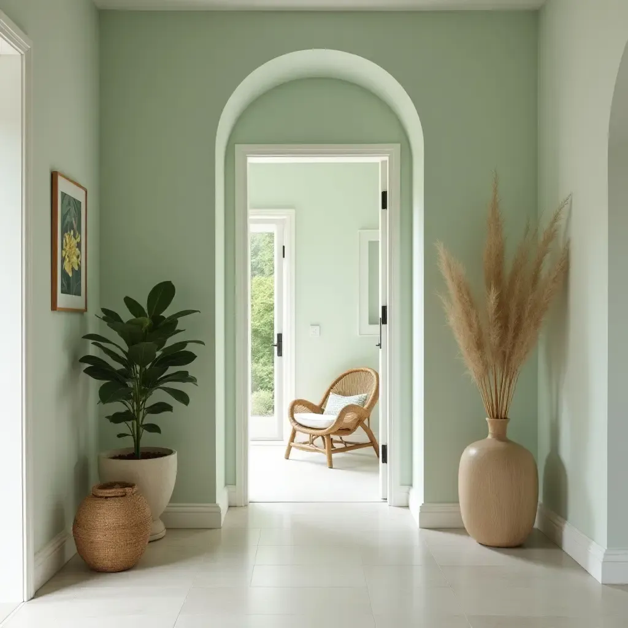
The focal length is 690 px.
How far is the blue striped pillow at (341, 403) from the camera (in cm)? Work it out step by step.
Edge pixels: (325, 404), (364, 405)
Actual span ≈ 31.7 cm
Span in pixels = √((364 − 325)² + (405 − 404)²) = 39 px
Depth = focal length × actual span / span in pixels = 690 × 31.7 / 39 = 560.8 cm
